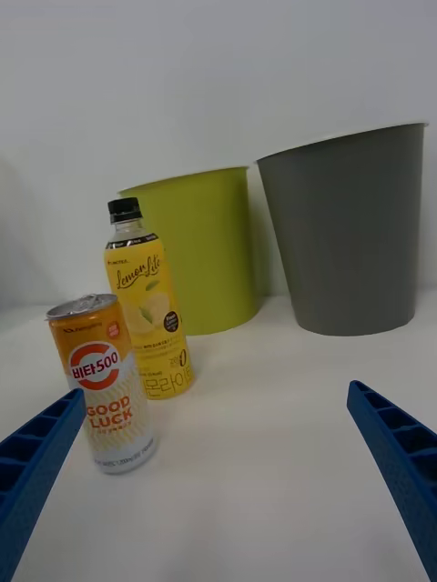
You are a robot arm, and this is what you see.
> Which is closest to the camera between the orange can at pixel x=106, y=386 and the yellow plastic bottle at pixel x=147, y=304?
the orange can
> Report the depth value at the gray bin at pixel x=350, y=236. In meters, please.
roughly 0.395 m
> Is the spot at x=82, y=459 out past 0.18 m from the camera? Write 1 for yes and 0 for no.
1
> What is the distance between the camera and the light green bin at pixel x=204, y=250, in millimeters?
roughly 492 mm
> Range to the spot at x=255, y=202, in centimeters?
roughly 59.8 cm
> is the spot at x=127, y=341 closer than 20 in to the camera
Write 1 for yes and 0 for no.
1
